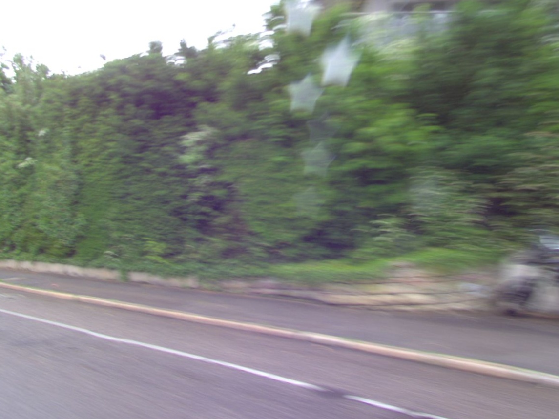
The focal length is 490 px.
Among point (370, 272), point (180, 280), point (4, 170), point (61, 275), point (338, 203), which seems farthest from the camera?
point (4, 170)

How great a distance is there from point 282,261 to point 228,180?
2.11m

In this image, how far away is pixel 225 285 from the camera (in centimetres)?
1010

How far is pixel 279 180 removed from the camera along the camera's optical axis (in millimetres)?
9442

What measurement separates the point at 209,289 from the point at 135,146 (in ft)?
13.6

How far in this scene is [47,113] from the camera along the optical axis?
1562 cm

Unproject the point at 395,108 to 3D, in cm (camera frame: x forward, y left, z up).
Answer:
(892, -200, 173)

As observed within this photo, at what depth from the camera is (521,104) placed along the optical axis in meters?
8.71

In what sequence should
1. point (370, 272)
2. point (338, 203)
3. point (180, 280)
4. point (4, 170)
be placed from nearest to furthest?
1. point (370, 272)
2. point (338, 203)
3. point (180, 280)
4. point (4, 170)

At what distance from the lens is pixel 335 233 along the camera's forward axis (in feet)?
29.3

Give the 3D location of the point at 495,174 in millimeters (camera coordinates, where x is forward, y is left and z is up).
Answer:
(8710, -3575, 570)

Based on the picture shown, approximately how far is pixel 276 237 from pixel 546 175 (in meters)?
4.52

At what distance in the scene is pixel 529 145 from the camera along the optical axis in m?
8.51

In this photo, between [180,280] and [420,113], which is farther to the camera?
[180,280]

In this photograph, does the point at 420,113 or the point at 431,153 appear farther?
the point at 420,113

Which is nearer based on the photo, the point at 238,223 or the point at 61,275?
the point at 238,223

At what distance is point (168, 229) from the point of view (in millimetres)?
11082

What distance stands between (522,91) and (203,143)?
6.08m

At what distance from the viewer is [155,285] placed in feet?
36.9

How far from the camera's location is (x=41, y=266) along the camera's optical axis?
14.2m

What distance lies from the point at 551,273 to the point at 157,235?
7.69m

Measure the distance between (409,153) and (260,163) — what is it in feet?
9.03

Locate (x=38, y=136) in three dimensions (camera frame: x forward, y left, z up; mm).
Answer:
(14666, 7628, 2258)
